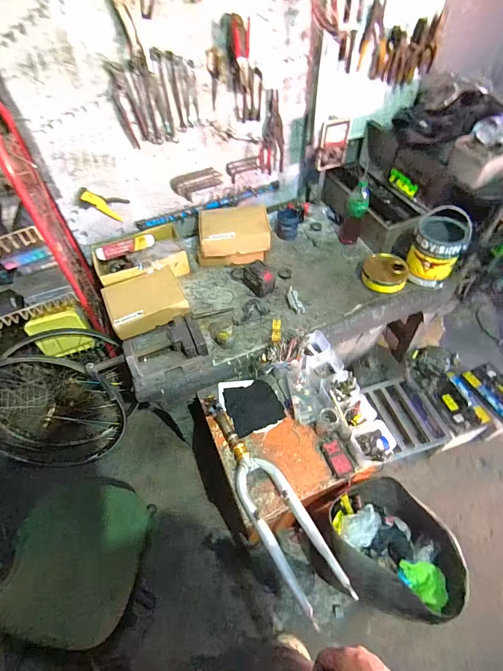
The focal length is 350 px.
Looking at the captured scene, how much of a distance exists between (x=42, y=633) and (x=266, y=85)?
1.798m

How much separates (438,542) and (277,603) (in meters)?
0.579

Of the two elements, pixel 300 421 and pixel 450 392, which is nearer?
pixel 300 421

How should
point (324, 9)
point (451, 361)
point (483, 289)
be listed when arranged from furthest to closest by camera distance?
1. point (483, 289)
2. point (451, 361)
3. point (324, 9)

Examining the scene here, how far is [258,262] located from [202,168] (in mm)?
425

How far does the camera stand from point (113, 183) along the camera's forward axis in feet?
4.079

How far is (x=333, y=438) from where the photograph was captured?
41.41 inches

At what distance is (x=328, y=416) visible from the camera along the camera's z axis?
106.4 centimetres

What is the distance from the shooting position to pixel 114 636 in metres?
1.149

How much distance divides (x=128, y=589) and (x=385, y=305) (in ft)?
4.082

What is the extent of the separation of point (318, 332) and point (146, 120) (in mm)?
906

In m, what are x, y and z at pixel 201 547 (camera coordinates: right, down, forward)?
(-0.189, 0.802, 1.312)

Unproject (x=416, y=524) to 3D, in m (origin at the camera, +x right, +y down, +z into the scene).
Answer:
(0.551, 0.631, 1.161)

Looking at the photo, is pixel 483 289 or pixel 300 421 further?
pixel 483 289

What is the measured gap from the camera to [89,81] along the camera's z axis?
3.341 feet

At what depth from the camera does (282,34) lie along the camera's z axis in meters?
1.128

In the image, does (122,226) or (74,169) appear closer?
(74,169)

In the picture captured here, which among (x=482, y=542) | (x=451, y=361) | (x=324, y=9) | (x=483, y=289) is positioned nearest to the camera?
(x=324, y=9)

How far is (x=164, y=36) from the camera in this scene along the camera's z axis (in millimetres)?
998

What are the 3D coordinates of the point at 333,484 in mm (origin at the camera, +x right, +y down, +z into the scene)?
(232, 424, 988)

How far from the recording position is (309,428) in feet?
3.605

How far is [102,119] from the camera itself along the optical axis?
108.7 centimetres

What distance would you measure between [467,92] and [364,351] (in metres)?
1.080
